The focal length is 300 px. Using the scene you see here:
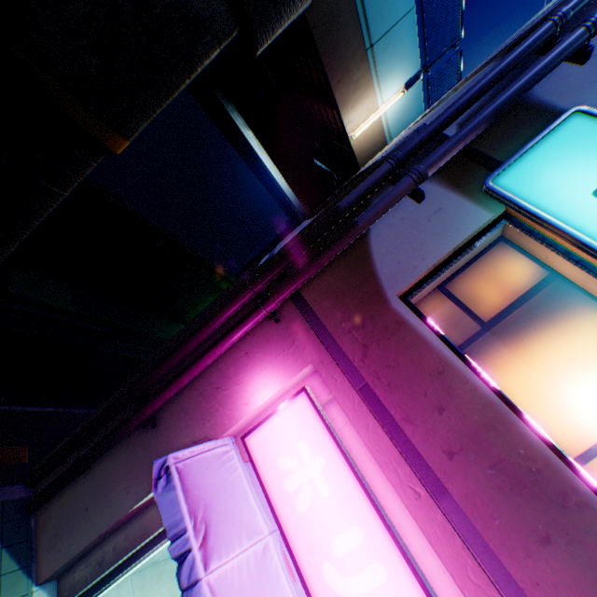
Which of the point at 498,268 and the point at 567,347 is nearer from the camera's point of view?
the point at 567,347

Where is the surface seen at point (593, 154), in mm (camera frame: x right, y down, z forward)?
(3184, -1554, 3219)

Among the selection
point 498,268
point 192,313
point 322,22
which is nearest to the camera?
point 498,268

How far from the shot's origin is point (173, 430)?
4.40 metres

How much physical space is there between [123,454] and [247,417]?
2272 mm

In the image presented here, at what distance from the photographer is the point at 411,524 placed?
3260mm

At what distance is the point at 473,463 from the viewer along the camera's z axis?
9.20ft

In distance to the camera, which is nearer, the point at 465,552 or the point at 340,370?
the point at 465,552

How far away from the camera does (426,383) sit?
10.5 feet

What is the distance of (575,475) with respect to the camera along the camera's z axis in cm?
249

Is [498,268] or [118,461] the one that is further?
[118,461]

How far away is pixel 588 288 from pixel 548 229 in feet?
2.86

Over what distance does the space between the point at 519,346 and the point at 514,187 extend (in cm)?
184

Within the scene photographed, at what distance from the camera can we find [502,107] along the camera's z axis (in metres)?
3.62

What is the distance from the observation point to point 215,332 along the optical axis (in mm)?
4730

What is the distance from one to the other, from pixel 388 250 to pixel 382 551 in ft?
10.8

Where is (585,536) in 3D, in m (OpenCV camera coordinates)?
(2.26, 1.88, 2.35)

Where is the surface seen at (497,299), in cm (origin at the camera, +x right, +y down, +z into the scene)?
(251, 2, 376)

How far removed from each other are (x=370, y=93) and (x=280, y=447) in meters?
8.73

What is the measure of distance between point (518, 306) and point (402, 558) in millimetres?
3024

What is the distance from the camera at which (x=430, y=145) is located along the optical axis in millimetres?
4258

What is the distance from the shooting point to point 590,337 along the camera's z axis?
3252 millimetres

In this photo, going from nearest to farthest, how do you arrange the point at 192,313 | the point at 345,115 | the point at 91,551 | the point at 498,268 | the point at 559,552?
1. the point at 559,552
2. the point at 498,268
3. the point at 91,551
4. the point at 345,115
5. the point at 192,313
